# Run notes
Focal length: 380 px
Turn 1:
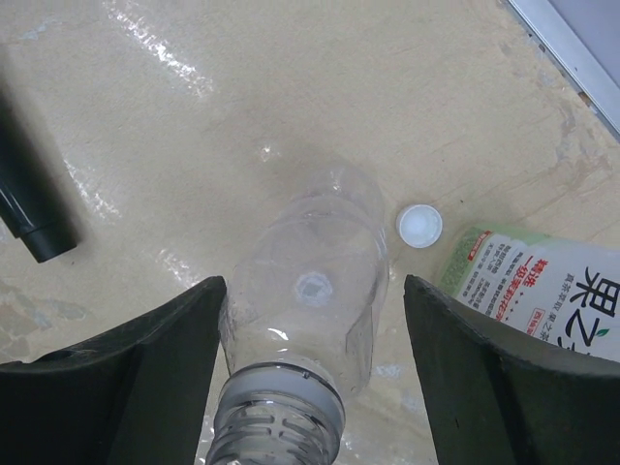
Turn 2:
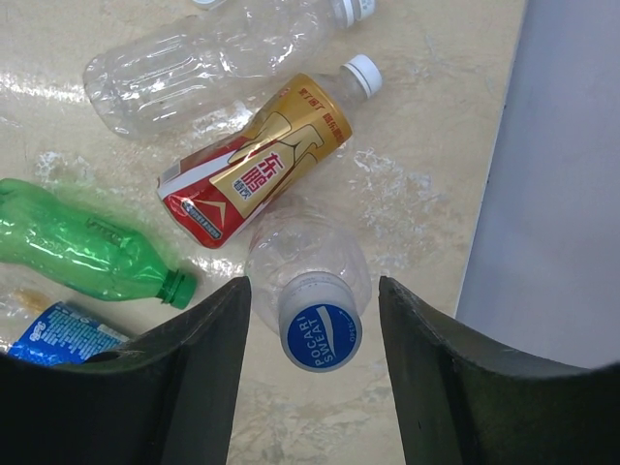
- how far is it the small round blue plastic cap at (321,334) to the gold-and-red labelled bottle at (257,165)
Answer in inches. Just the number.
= 6.2
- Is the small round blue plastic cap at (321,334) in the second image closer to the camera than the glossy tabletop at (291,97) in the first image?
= Yes.
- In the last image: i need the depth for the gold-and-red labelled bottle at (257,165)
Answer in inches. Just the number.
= 10.2
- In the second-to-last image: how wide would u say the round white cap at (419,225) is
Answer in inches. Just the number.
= 1.3
